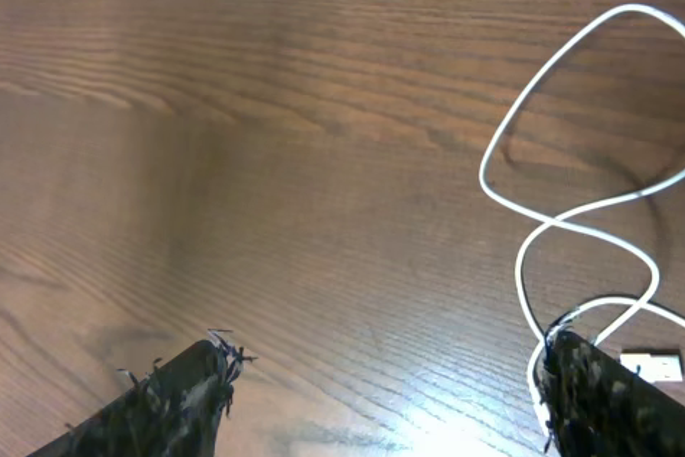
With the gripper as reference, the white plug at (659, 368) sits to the right.
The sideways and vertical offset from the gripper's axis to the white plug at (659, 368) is 14 centimetres right and 9 centimetres down.
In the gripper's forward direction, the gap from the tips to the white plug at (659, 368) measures 11 centimetres.
